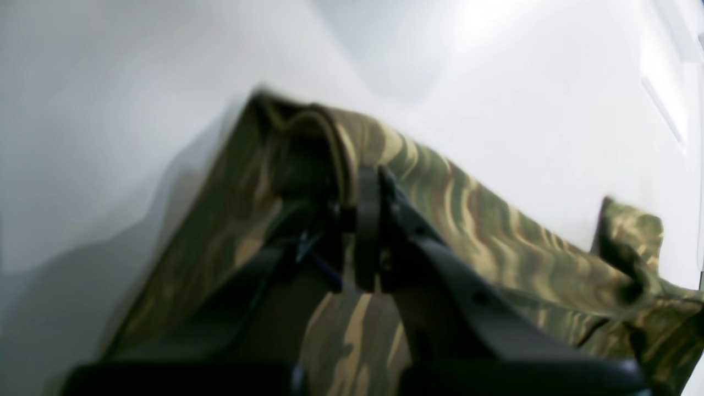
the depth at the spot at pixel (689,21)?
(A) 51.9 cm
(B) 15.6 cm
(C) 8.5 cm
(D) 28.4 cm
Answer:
(A)
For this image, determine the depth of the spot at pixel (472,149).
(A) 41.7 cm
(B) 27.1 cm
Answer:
(B)
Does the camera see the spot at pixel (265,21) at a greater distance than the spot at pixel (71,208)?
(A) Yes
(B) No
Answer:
(A)
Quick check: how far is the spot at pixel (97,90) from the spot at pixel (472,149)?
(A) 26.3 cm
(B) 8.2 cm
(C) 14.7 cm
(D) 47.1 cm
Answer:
(A)
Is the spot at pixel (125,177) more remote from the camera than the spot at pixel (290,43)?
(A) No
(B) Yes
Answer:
(A)
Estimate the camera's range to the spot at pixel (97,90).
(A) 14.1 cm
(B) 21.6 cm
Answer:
(A)
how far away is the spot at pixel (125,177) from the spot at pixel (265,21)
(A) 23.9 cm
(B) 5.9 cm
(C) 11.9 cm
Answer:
(C)
